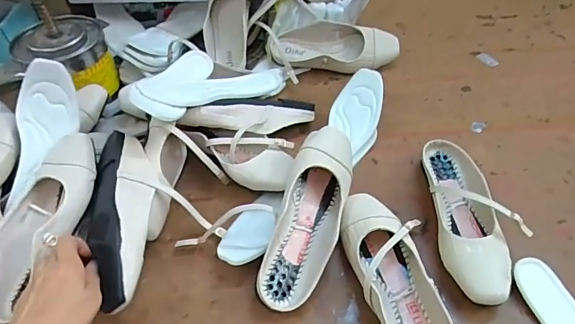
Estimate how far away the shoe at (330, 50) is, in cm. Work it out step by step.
Edges: (276, 35), (400, 51)
Real size across the line of sight ≈ 22.7 cm
Size in pixels = √((400 - 276)² + (51 - 35)²) = 125 px
Focal length ≈ 420 px
Depth = focal length · real size / size in pixels = 420 · 22.7 / 125 = 76.3 cm
